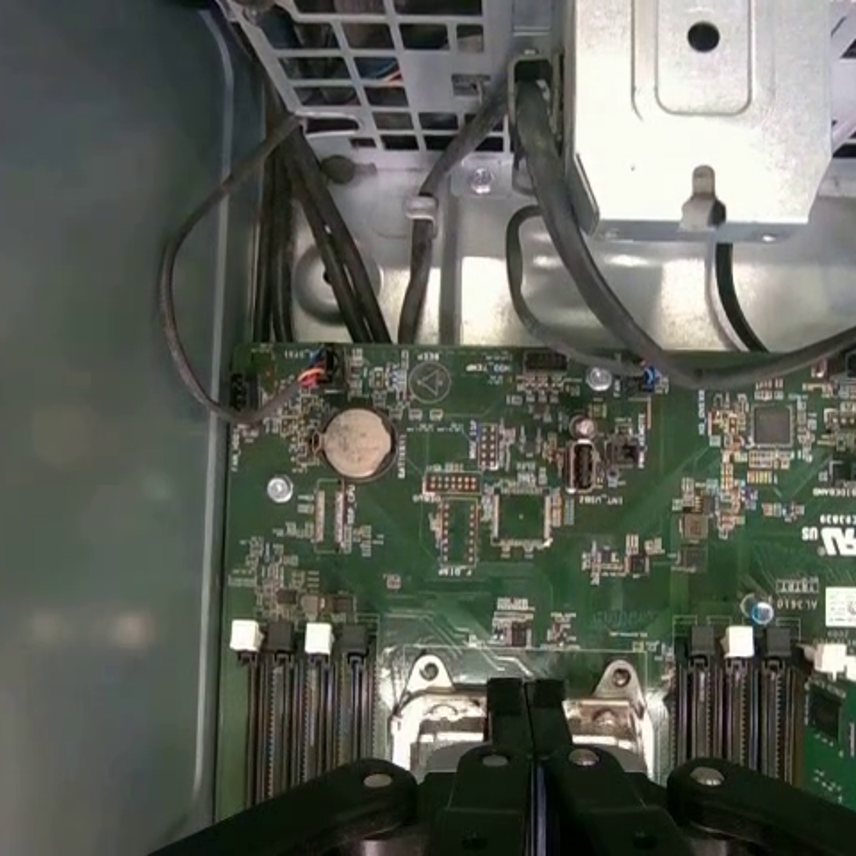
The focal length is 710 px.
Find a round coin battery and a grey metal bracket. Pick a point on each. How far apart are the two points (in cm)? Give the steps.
Round coin battery: at (357, 441), depth ≈ 20.6 cm
Grey metal bracket: at (696, 106), depth ≈ 13.2 cm
Offset across the image ≈ 10.0 cm
Depth offset = 20.6 − 13.2 = 7.4 cm
Straight-line distance = √(offset across the image² + depth offset²) = √(10.0² + 7.4²) = 12.4 cm
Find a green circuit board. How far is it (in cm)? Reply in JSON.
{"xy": [509, 519], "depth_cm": 21.0}
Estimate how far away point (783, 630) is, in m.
0.188
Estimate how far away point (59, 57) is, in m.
0.134
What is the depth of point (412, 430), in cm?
21.2
